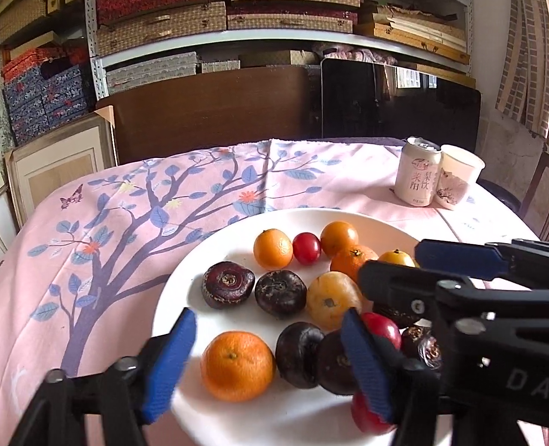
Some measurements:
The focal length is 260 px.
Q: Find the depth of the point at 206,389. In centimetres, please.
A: 14.6cm
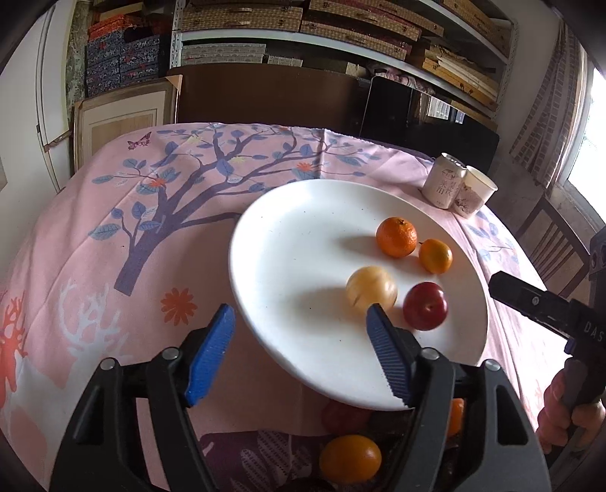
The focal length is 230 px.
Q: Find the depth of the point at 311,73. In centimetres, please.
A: 82.5cm
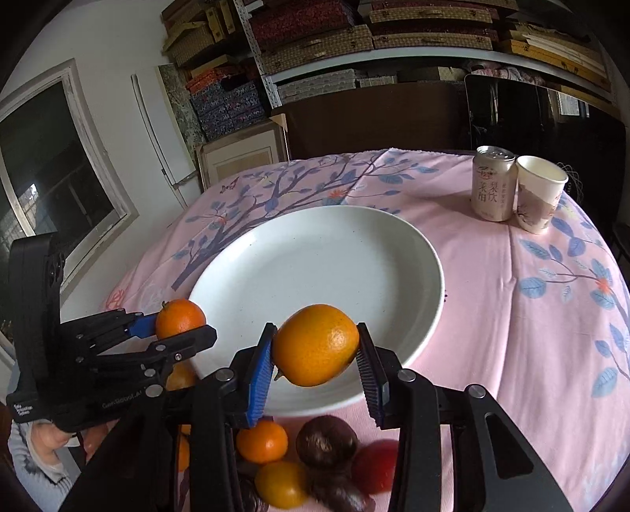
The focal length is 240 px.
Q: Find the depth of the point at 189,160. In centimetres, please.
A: 130.6cm
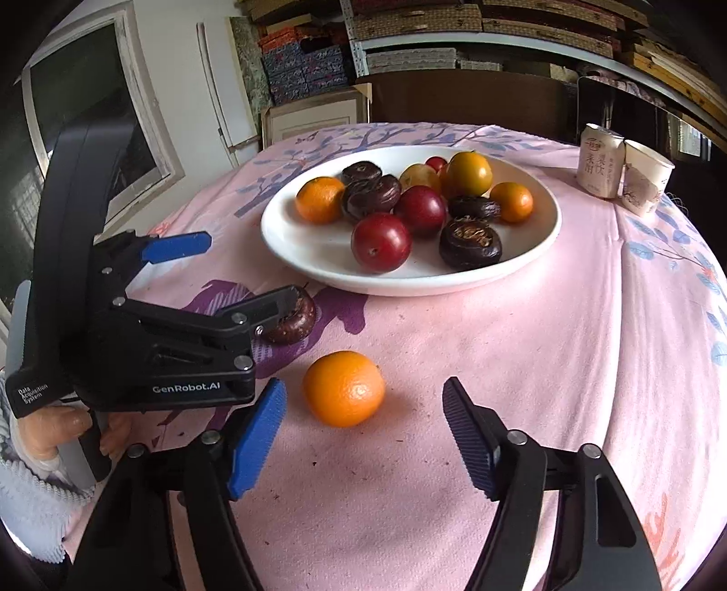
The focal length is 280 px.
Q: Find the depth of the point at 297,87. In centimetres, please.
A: 112.5cm
